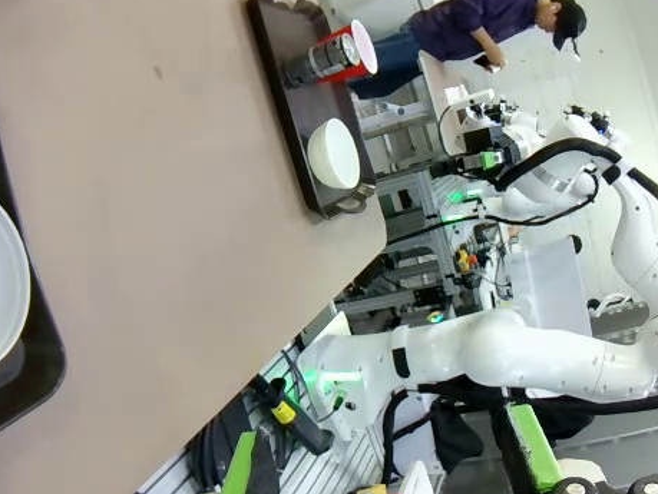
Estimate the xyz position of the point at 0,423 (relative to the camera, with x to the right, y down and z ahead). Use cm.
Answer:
(-22.3, 11.9, 29.0)

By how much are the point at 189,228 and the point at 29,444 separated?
0.34 m

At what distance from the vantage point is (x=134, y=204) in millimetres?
530

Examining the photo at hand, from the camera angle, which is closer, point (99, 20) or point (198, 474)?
point (99, 20)

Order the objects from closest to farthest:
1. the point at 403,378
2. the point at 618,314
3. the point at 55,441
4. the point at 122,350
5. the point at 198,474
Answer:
the point at 55,441
the point at 122,350
the point at 198,474
the point at 403,378
the point at 618,314

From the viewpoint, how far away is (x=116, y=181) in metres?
0.51

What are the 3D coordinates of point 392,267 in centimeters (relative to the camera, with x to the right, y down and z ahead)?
(27.5, 8.8, 225.5)

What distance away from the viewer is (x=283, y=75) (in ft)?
2.74

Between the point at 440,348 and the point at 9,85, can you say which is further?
the point at 440,348

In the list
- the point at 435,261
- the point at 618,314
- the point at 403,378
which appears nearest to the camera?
the point at 403,378

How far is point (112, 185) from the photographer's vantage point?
0.50m

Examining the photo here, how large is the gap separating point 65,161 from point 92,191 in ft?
0.15

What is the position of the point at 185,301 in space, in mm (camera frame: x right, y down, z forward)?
(-169, 64, 596)

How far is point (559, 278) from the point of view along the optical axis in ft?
6.71

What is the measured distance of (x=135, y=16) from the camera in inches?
22.20

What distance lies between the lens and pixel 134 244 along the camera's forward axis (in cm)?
52.0

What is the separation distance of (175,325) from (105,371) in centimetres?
12.8

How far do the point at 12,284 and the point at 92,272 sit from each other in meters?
0.14

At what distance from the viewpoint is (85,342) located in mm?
428

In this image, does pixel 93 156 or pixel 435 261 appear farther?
pixel 435 261

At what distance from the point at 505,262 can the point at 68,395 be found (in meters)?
2.00

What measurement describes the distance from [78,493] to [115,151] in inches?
13.35

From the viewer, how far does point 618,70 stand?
3.54 m
